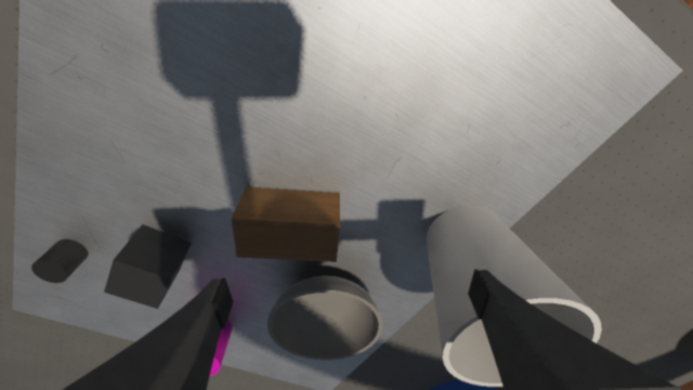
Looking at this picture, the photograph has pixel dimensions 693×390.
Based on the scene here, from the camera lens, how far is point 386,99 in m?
0.178

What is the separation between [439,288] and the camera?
183 millimetres

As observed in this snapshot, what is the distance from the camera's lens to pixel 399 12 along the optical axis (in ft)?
0.507

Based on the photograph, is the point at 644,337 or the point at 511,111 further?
the point at 644,337

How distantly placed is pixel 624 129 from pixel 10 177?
0.388m

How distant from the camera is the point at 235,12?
15.3cm

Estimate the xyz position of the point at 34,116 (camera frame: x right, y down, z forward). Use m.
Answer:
(-0.177, -0.045, 0.179)

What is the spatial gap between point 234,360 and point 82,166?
228 mm

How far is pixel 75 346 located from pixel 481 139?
40.5cm

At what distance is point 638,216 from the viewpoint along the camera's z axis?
0.230 m

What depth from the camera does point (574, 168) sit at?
8.05 inches

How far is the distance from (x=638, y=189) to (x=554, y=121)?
92 mm

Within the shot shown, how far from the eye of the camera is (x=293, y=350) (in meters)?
0.259

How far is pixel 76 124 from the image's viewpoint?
0.182 meters

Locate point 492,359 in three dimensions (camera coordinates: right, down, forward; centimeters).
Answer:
(8.8, 9.9, 19.0)

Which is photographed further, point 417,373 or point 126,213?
point 417,373

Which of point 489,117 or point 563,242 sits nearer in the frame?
point 489,117
